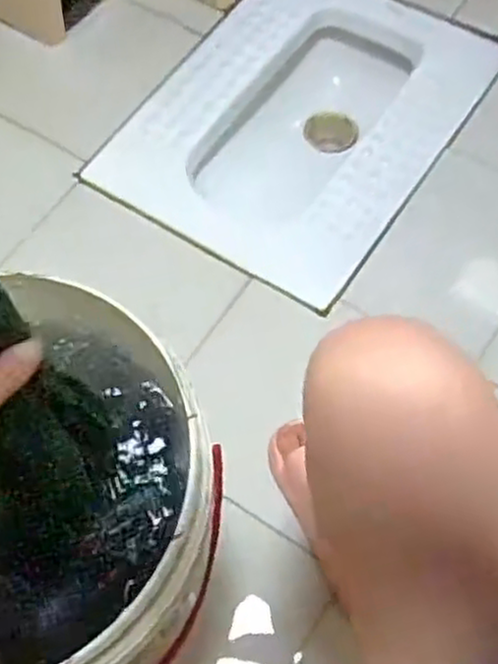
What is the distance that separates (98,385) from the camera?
1.857 feet

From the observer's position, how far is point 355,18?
120.4cm

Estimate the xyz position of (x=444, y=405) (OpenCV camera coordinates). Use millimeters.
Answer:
(109, 42, 420)

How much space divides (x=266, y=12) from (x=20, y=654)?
1.037 meters

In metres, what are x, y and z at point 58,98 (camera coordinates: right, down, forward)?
(-0.328, -0.400, 1.292)

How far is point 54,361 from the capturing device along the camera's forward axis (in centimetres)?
57.1

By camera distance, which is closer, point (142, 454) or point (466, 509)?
point (466, 509)

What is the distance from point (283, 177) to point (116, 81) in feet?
1.317

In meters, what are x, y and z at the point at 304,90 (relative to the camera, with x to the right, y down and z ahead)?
(0.092, -0.400, 1.272)

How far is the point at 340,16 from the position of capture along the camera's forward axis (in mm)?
1202

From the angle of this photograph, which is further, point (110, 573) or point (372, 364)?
point (110, 573)

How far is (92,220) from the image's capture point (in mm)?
1031

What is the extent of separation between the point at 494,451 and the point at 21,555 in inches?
12.56

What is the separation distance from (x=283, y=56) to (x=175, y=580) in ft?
3.106

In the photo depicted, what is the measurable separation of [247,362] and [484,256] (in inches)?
12.67

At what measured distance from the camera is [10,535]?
0.505 m

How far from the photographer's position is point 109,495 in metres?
0.534

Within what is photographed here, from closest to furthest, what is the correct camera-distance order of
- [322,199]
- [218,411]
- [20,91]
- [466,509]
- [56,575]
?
[466,509] < [56,575] < [218,411] < [322,199] < [20,91]

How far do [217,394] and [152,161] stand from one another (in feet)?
1.212

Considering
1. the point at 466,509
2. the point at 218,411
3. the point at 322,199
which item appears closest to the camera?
the point at 466,509

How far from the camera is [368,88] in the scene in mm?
1229

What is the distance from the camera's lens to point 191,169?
43.43 inches

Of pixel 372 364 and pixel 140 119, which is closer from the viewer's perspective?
pixel 372 364
